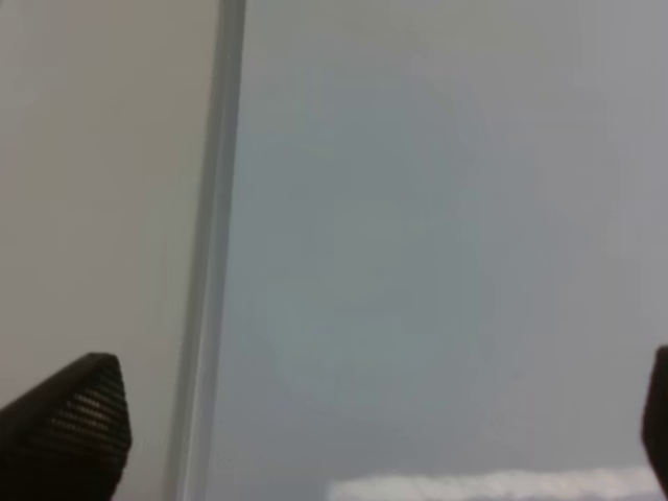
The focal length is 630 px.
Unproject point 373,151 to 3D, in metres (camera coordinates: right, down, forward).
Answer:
(0.028, -0.065, 0.433)

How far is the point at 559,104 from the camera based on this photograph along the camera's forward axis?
446 mm

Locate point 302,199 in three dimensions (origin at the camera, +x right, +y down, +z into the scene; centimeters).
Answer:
(-2.0, -3.1, 42.0)

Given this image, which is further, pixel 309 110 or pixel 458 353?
pixel 309 110

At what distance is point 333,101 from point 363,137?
0.035 meters

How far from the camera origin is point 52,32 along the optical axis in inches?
16.68

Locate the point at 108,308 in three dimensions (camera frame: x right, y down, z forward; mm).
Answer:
(-135, 37, 383)

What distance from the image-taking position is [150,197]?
411mm

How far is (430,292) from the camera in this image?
398 millimetres

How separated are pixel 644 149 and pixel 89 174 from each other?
1.205ft

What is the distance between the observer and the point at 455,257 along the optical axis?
1.333 ft

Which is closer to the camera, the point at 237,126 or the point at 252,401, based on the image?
the point at 252,401

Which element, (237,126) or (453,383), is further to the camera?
(237,126)

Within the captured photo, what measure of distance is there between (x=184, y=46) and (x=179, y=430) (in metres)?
0.264

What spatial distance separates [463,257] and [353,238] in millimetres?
72

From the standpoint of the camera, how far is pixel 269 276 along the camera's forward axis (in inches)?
15.77

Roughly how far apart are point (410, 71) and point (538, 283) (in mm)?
175

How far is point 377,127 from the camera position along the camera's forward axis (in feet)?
1.444

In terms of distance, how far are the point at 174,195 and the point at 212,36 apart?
13.0 centimetres

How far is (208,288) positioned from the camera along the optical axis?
0.397m

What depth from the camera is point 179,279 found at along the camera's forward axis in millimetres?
398
